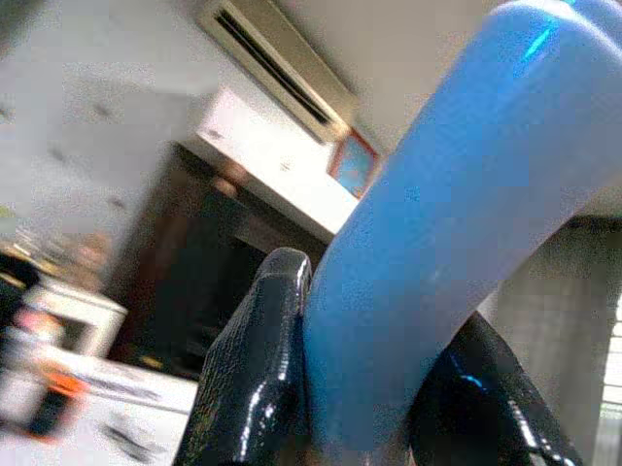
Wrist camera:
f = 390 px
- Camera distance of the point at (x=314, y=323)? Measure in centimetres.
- Around 6.4 centimetres.
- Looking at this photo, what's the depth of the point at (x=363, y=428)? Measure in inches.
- Around 2.5 inches.
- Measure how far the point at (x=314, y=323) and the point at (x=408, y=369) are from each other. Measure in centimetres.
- Around 1.6 centimetres.
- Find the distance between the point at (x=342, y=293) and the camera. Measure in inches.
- Around 2.4 inches.
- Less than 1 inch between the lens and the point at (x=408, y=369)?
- No.
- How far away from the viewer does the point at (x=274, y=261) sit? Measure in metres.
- Around 0.088 metres.
